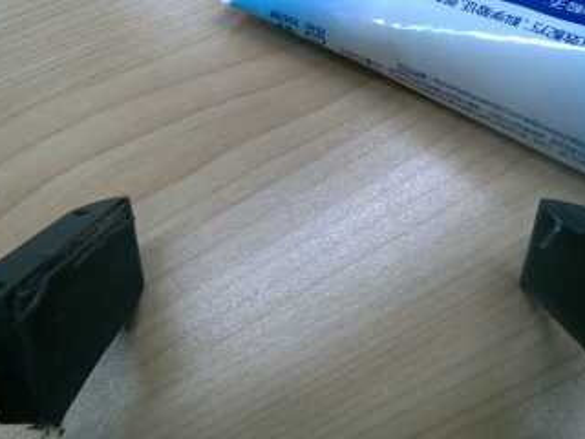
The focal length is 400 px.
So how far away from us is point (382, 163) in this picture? Looks like 112 mm.
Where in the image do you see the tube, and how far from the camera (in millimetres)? (505, 70), 94 mm
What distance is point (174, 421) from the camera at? 87 mm, roughly.
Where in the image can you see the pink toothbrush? I'd need a view that shows the pink toothbrush, and this one doesn't.
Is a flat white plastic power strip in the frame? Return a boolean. False
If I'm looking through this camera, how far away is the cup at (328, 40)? The camera can't see the cup from here.
